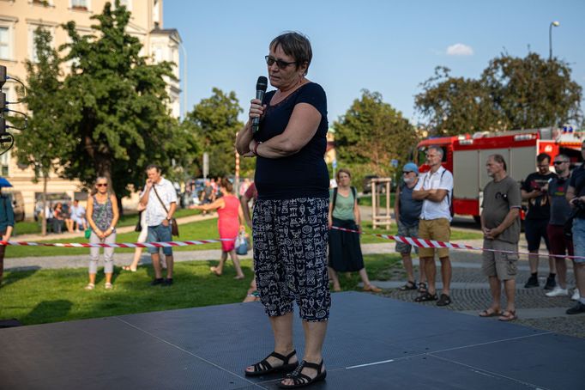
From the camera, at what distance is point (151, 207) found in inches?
404

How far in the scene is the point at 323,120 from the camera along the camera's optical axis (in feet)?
12.8

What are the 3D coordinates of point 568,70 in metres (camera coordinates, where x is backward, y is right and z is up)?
(-31.97, 13.55, 6.13)

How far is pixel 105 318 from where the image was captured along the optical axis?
5758mm

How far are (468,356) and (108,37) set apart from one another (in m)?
27.5

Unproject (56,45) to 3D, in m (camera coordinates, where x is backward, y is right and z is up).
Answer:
(-43.72, -15.88, 10.06)

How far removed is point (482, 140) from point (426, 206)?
15.0 meters

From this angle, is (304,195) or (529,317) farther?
(529,317)

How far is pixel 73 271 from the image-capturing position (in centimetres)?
1248

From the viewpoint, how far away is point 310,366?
3.87 m

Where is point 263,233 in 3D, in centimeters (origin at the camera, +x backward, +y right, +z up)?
(-398, -18, -23)

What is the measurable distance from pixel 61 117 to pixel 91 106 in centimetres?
215

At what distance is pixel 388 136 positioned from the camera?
36.8 metres

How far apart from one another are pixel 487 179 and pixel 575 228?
14.6 meters

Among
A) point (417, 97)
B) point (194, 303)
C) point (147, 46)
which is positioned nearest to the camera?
point (194, 303)

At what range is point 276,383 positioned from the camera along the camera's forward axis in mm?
3902

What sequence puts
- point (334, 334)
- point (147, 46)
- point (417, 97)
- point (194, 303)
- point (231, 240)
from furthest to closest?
point (147, 46) → point (417, 97) → point (231, 240) → point (194, 303) → point (334, 334)

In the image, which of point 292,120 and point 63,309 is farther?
point 63,309

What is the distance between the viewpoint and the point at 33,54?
1652 inches

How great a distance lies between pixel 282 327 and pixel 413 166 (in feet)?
19.6

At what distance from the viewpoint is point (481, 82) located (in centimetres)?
3312

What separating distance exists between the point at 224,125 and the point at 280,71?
187ft
